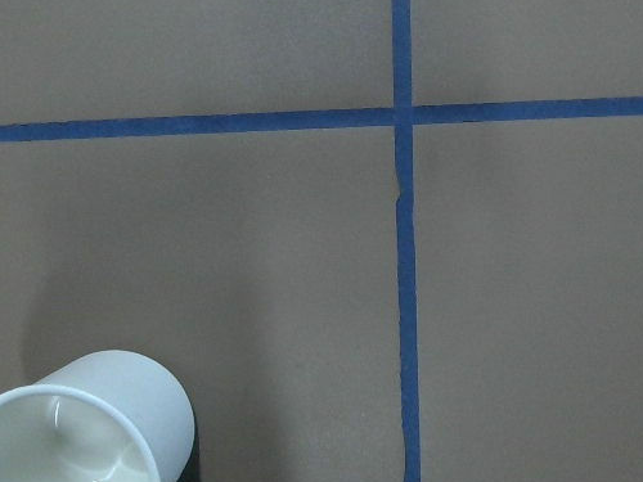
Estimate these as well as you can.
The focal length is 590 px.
> What's the z-distance of the point at (319, 100) from the camera (mm)?
about 328 mm
> Tell me if the point at (102, 225) is nearer to the camera than 700 mm.
yes
> Is the point at (156, 463) nearer than 300 mm to the camera or not?
yes
> Are the camera and the point at (135, 154) separated by more than 600 mm?
no
> If you stretched a string from the point at (5, 341) straight to the point at (156, 463), how long would it be (mm)?
about 142 mm
> For this image, determine the depth of the point at (5, 341). (in mm)
about 341 mm
> Measure how far the point at (596, 279) and the point at (135, 154) are from each other. (in mm)
about 265 mm
